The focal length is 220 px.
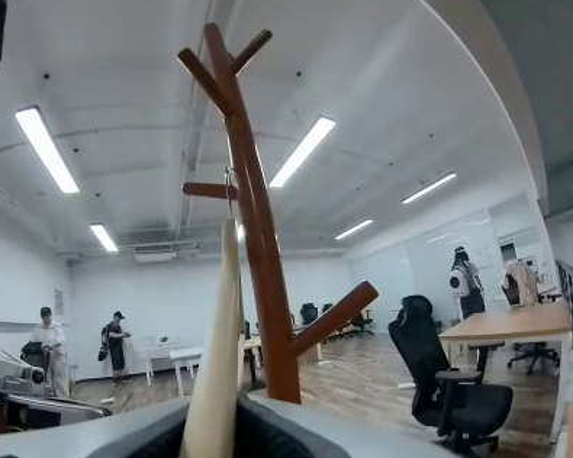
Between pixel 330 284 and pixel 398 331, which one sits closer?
pixel 398 331

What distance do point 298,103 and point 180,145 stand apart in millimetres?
1615

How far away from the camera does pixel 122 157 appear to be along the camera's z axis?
2.440 meters

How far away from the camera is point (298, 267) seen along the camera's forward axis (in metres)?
6.055

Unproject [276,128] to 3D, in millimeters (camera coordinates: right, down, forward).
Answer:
(-100, -1430, 3142)

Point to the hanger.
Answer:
(213, 377)

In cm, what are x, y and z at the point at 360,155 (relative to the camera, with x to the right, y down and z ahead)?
(132.0, -130.6, 403.2)

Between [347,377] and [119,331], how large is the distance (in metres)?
4.503

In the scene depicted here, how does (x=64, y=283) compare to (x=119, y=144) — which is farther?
(x=64, y=283)

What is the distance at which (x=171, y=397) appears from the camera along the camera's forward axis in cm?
230.9

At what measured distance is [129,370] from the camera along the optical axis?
3.226 meters

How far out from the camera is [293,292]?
18.716 ft

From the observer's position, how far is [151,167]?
2.829 m

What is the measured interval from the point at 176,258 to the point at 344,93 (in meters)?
4.613

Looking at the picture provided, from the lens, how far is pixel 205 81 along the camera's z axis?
0.237 meters

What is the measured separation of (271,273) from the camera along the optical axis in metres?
0.207

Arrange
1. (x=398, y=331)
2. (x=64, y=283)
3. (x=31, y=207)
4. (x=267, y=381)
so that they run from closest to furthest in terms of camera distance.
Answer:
1. (x=267, y=381)
2. (x=398, y=331)
3. (x=31, y=207)
4. (x=64, y=283)

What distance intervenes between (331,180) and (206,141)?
2.765 meters
